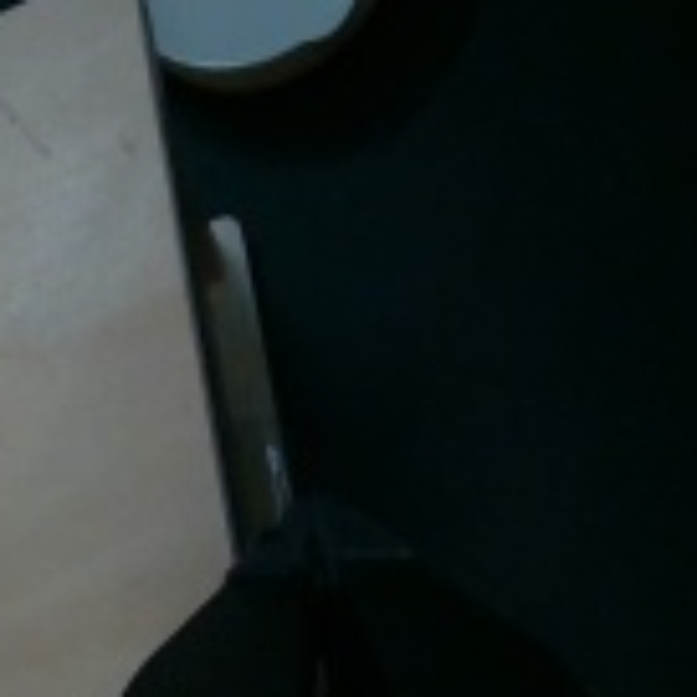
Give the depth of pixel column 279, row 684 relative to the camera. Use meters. 0.084 m from the camera.
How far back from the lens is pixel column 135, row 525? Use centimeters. It's about 12.3 cm away.
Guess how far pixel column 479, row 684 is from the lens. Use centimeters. It's 8.4 cm away.
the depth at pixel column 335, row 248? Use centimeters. Depth: 26.4 cm.
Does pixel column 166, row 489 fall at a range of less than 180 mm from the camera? yes
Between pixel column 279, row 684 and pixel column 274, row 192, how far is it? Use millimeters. The distance is about 198 mm.
